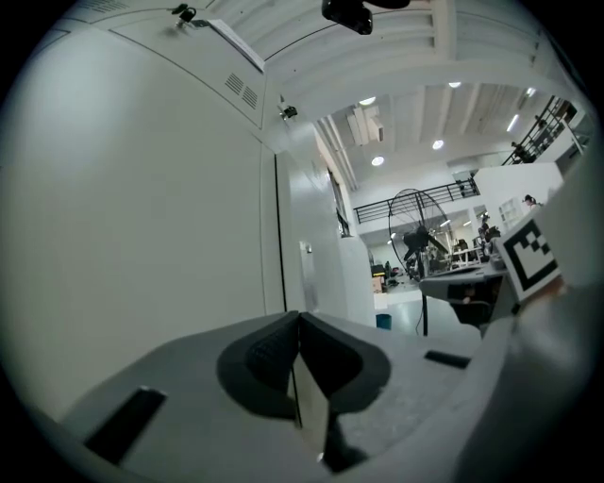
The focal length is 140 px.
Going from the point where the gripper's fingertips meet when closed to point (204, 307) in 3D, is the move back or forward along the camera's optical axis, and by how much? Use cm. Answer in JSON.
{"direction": "back", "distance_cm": 3.2}

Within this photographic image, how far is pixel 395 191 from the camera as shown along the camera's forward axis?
15.806 feet

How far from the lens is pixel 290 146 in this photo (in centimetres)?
26.2

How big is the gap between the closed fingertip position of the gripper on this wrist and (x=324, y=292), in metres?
0.13

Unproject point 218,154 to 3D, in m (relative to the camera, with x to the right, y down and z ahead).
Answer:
(-0.076, -0.080, 0.110)

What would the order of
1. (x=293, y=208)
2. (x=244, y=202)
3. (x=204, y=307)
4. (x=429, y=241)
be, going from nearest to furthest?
(x=204, y=307) < (x=244, y=202) < (x=293, y=208) < (x=429, y=241)

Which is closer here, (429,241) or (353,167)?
(429,241)

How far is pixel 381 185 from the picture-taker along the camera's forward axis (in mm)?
5130

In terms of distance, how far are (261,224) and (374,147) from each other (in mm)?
6017

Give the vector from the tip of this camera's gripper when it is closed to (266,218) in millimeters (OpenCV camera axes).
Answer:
(-46, -78, 46)

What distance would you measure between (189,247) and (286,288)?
10.8 cm

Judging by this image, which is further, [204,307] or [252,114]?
[252,114]

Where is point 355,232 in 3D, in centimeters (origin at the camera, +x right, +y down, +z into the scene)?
(213.5, -30.6, 530.3)

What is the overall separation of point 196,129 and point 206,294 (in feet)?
0.45

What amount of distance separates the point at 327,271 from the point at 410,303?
300.4 cm

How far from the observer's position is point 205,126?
9.7 centimetres

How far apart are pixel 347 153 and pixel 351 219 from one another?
8.340 ft

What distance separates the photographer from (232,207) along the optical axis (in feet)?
0.39

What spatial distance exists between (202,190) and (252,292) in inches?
3.70

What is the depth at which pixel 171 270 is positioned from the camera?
66 millimetres

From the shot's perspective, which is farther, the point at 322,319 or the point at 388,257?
the point at 388,257

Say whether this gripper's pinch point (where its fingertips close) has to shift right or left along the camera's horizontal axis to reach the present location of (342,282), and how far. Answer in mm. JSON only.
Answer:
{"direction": "right", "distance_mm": 109}

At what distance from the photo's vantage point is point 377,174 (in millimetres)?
5081

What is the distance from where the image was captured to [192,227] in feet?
0.27

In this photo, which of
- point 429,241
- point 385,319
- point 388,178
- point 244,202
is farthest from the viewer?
point 388,178

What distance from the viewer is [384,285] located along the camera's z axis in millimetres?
3842

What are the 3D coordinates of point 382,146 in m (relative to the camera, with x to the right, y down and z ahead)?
(3.000, -3.423, 4.201)
